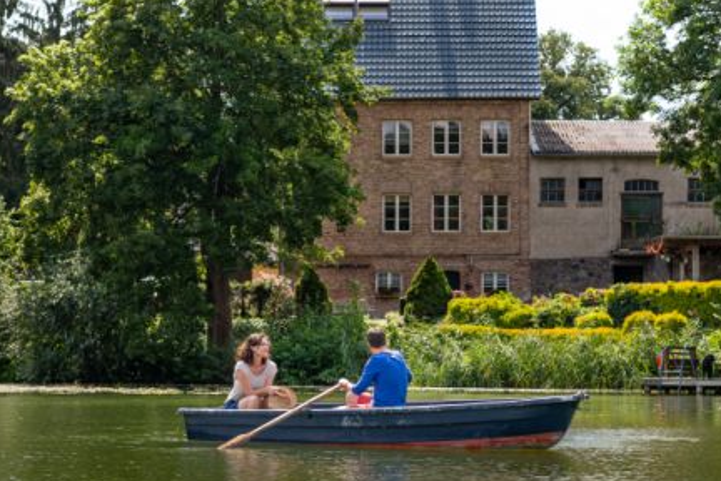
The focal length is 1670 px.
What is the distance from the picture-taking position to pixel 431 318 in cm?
5156

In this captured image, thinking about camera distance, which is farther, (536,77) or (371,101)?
(536,77)

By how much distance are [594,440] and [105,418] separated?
939cm

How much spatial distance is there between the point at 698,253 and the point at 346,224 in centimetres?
1983

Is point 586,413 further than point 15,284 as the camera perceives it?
No

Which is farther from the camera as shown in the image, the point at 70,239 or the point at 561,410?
the point at 70,239

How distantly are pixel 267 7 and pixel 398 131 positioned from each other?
21.1 m

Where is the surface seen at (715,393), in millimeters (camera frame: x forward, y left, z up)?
(40095, -8428, -3633)

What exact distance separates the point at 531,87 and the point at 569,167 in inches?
174

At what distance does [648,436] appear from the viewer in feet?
83.4

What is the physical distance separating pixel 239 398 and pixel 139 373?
20052mm

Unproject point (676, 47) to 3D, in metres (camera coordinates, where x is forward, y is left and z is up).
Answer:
(49.61, -9.29, 5.67)

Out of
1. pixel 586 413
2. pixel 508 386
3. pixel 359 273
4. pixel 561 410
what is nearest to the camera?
pixel 561 410

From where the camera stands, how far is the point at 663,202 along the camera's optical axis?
2629 inches

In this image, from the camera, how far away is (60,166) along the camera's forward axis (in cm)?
4362

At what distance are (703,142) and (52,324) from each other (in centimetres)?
2022

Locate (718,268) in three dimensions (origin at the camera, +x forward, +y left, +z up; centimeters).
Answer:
(6182, -1311, -101)

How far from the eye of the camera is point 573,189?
66.1m

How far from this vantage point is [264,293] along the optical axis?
171 ft

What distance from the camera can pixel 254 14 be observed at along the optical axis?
142 ft

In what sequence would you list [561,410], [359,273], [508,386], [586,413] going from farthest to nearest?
[359,273], [508,386], [586,413], [561,410]

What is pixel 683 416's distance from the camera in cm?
3087

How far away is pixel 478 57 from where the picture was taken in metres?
64.2
